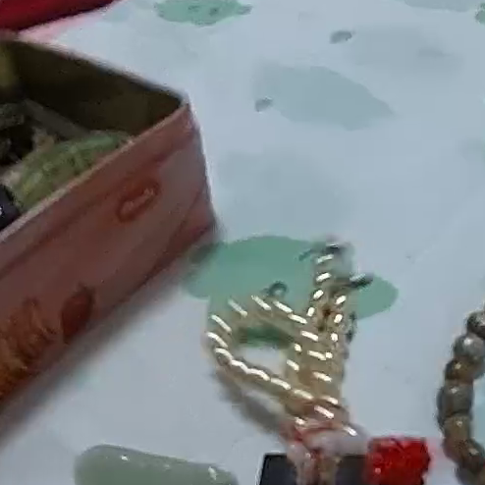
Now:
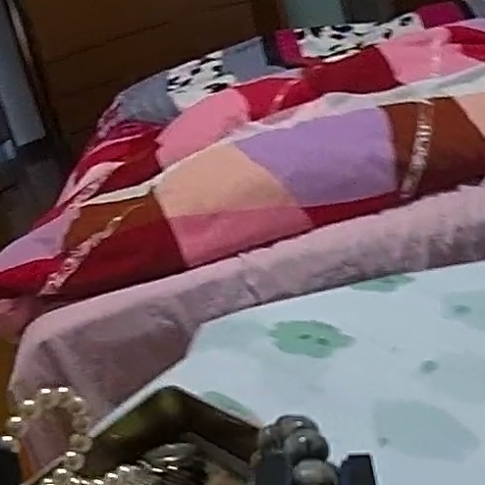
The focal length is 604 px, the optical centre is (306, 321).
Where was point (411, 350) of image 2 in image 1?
[323, 19]
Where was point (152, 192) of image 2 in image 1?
out of view
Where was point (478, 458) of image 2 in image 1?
[391, 128]
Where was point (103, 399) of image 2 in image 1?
hidden
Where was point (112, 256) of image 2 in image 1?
out of view
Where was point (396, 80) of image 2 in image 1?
out of view
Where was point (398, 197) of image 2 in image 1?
out of view
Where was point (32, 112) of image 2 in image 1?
out of view
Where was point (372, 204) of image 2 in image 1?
out of view
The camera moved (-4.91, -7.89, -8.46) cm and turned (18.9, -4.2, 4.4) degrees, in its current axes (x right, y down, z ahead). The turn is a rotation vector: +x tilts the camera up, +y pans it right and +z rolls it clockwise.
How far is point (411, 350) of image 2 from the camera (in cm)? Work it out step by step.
Same point in image 1: (323, 19)
Lens distortion: too large to triangulate
Estimated depth ≈ 41.7 cm
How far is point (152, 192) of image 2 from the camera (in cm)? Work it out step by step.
Same point in image 1: out of view, so can't triangulate
Estimated depth ≈ 102.5 cm
